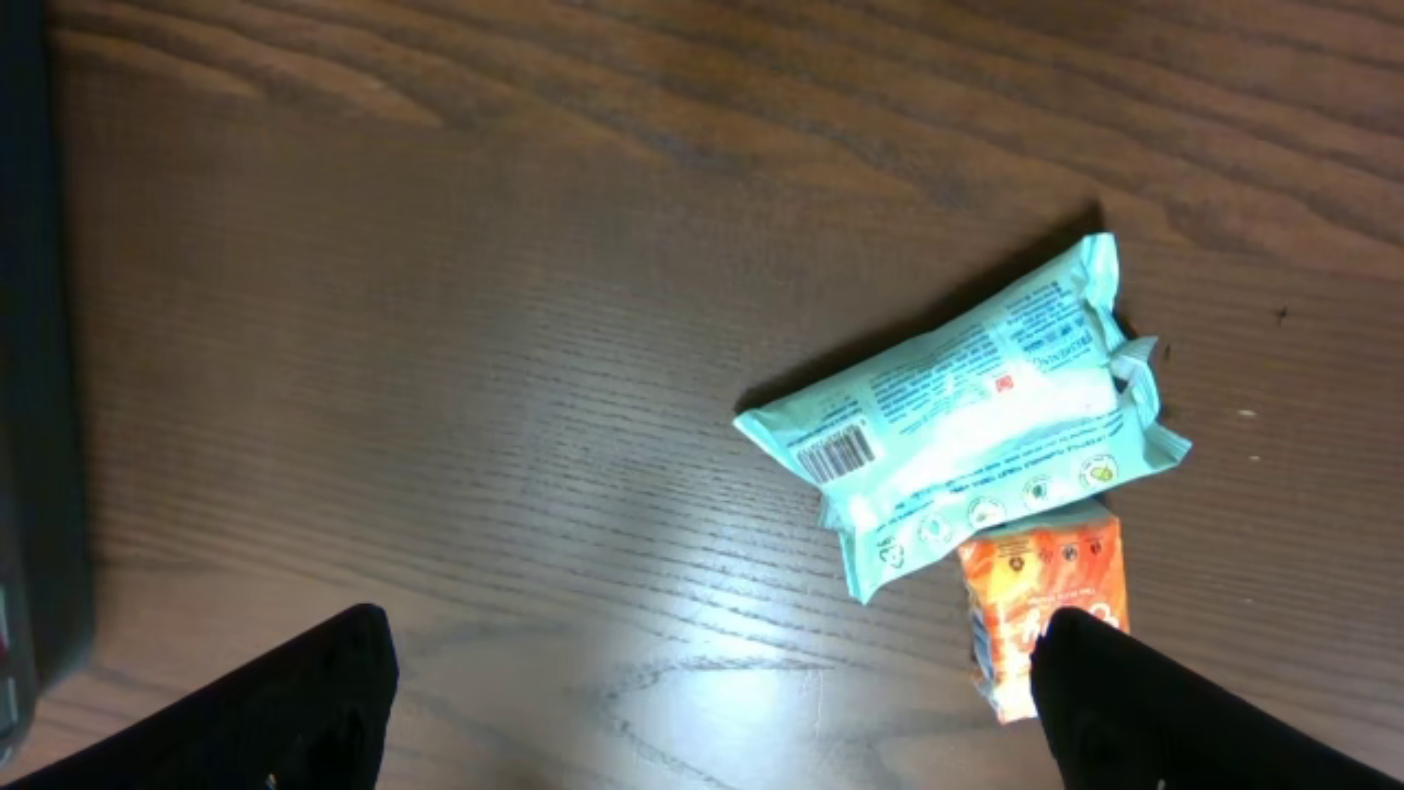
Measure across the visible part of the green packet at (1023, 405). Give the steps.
Actual size ≈ 12.1 cm
Edges: (823, 508), (1153, 339)
Size in pixels = √((1153 - 823)² + (508 - 339)²) = 371 px
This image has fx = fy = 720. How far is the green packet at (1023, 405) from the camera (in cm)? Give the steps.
Depth = focal length × actual size / size in pixels = 720 × 12.1 / 371 = 23.5 cm
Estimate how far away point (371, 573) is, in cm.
28.4
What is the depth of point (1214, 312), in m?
0.240
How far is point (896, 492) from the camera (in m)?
0.240
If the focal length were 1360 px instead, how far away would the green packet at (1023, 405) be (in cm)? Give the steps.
Depth = focal length × actual size / size in pixels = 1360 × 12.1 / 371 = 44.4 cm
